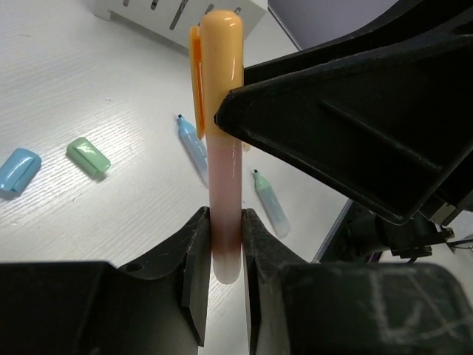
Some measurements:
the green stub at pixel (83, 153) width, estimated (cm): 2.6
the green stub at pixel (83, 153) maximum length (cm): 4.3
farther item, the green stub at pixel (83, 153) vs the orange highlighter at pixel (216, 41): green stub
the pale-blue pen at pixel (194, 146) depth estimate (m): 0.378
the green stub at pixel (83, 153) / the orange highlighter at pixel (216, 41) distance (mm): 252
